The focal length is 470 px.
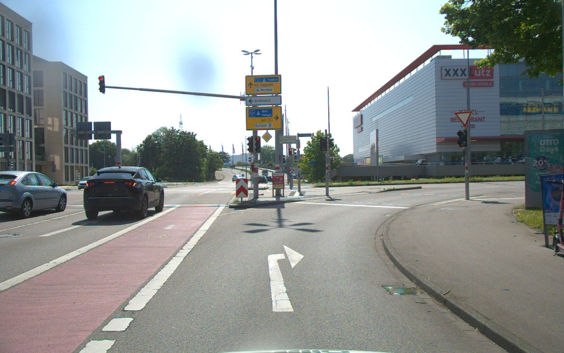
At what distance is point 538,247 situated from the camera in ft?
28.0

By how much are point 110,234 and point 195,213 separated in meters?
5.99

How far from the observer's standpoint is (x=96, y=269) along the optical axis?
764 centimetres

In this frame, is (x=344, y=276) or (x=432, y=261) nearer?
(x=344, y=276)

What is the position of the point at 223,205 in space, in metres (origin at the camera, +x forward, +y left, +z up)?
(21.62, 2.89, -1.36)

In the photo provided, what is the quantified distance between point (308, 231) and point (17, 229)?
8.03m

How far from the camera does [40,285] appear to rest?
6605 mm

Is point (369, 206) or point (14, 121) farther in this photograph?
point (14, 121)

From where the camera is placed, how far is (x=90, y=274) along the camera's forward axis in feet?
24.3

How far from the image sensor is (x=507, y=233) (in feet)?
33.9

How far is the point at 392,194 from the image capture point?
1035 inches

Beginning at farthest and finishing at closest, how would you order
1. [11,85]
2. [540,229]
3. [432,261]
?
[11,85] > [540,229] > [432,261]

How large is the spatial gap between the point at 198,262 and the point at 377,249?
361 cm

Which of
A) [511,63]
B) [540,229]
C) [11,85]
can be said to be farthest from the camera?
[11,85]

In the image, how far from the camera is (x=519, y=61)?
17365 millimetres

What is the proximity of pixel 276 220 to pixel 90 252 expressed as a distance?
22.0ft

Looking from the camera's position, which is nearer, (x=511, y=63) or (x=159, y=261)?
(x=159, y=261)

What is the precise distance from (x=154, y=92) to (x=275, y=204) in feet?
31.1

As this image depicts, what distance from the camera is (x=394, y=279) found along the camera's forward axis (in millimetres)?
7121

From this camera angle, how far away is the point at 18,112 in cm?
7555

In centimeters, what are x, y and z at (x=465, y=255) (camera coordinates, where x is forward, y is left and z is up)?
(824, -311, -136)

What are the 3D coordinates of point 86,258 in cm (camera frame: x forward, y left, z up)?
(875, 370, -149)

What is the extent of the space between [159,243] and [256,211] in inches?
315
